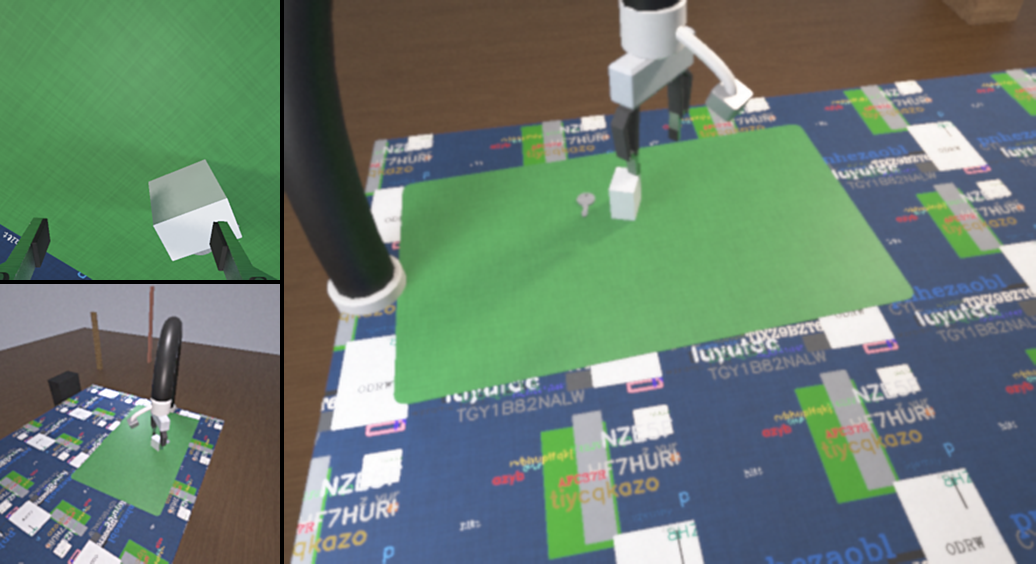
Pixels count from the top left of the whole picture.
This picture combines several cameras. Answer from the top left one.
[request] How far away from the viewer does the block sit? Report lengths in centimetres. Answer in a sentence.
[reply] Seen from the camera, the block lies at a depth of 16.9 centimetres.
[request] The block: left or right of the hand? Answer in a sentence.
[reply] To center on the block, the arm must translate right.
